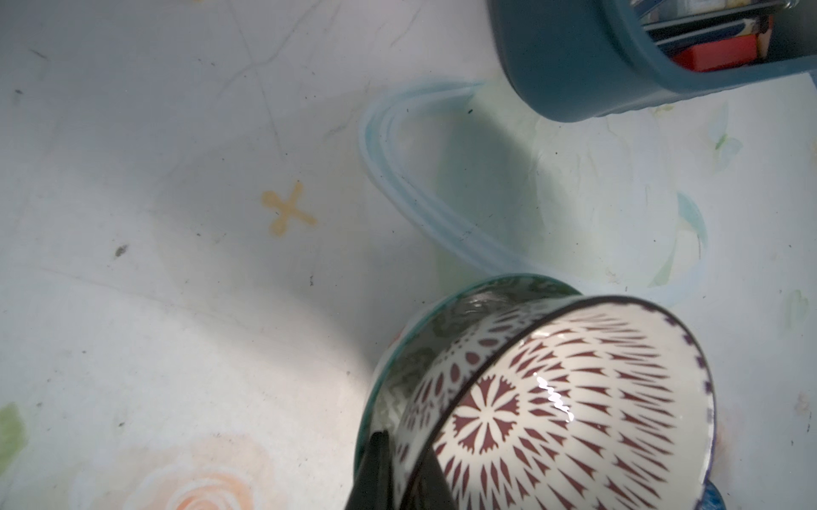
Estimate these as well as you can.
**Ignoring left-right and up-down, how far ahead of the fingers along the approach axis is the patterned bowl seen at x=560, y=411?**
~2.3 centimeters

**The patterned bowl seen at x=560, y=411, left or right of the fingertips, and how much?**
7.0 centimeters to the right

